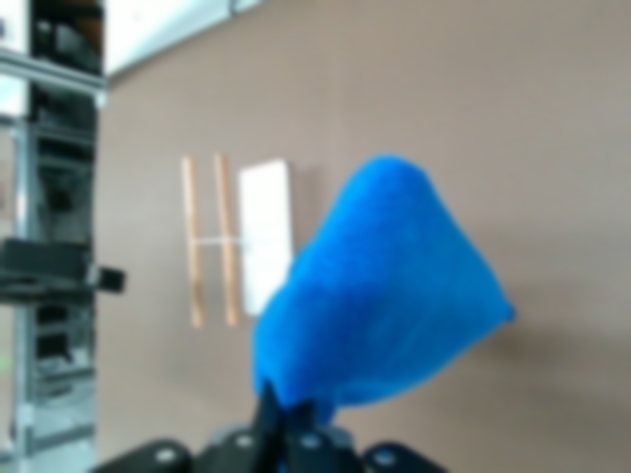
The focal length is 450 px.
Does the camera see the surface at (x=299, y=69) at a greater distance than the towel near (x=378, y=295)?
yep
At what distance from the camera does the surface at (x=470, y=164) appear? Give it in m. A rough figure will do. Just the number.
0.51
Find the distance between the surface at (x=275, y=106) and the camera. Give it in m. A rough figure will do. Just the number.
0.71
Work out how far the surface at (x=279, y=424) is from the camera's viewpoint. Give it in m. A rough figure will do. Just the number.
0.13
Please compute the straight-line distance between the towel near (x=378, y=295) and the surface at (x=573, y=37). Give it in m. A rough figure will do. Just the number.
0.45
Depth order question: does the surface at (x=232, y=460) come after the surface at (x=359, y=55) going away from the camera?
nope
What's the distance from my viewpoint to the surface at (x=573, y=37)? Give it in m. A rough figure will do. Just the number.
0.44
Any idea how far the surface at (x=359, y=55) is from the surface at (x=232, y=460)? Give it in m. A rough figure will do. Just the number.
0.59
